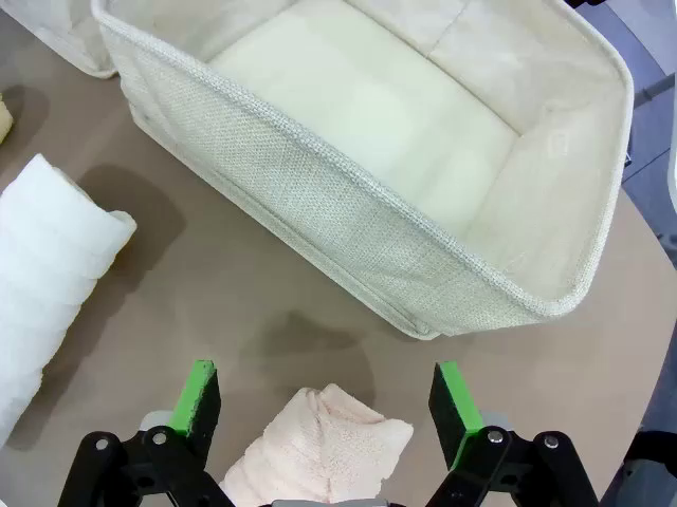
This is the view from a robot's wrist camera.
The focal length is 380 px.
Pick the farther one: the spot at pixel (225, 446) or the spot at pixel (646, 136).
the spot at pixel (646, 136)

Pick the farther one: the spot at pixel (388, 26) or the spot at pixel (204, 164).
the spot at pixel (388, 26)

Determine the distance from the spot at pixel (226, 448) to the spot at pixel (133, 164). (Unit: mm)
204 mm

